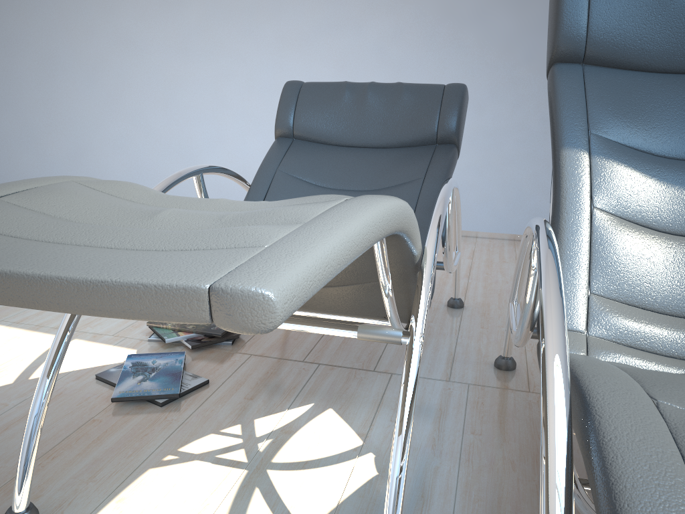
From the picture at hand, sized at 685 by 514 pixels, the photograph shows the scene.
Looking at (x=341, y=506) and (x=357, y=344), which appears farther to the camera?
(x=357, y=344)

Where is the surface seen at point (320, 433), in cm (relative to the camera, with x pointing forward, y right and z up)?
(160, -6, -48)

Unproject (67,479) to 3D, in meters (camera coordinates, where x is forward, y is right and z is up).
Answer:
(1.38, -0.64, -0.52)

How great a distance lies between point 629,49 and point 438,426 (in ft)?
3.61

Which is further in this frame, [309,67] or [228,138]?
[228,138]

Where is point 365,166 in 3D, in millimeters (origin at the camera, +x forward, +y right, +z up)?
(2162, 84, 328)

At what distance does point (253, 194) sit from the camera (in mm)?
2046

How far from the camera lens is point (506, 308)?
2.64 meters

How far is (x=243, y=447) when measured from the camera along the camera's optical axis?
5.01 feet

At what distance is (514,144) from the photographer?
12.8ft

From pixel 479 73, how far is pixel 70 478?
3355 mm

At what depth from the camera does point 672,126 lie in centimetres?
141

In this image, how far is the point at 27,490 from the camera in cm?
121

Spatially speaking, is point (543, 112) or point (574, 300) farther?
point (543, 112)

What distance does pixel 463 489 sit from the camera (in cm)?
138

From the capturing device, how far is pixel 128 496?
1.33m

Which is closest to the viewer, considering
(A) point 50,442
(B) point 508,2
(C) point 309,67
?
(A) point 50,442

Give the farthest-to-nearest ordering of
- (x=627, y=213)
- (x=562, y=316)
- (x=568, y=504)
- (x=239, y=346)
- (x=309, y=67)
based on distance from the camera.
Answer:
(x=309, y=67)
(x=239, y=346)
(x=627, y=213)
(x=562, y=316)
(x=568, y=504)

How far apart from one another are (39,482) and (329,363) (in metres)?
0.95

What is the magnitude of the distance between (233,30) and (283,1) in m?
0.42

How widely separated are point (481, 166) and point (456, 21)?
94cm

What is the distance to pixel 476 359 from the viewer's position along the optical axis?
210 cm

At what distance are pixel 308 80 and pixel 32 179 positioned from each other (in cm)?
327
